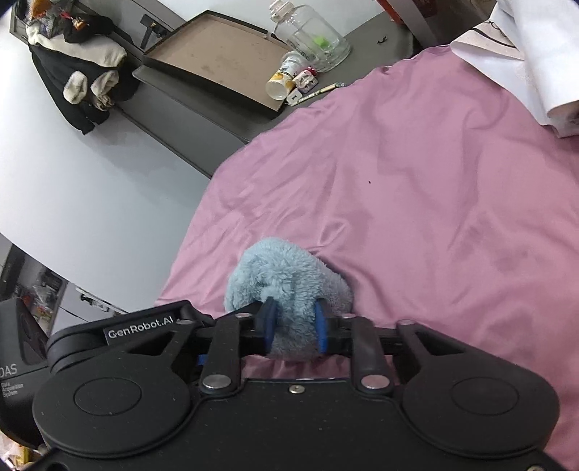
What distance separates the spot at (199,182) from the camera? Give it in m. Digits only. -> 1.55
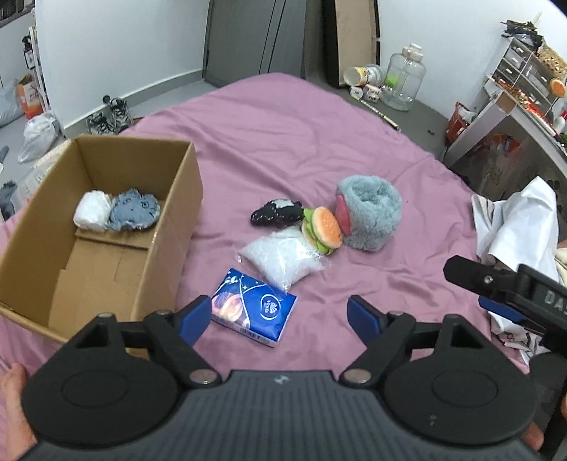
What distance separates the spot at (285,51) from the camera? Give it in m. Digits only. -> 1.03
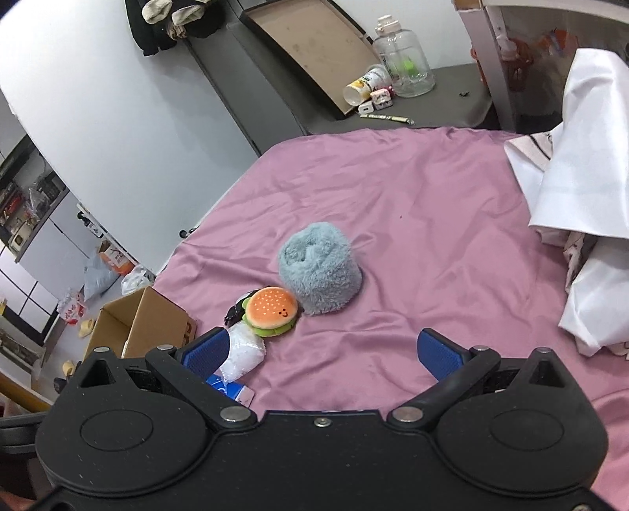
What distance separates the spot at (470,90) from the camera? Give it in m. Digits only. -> 0.54
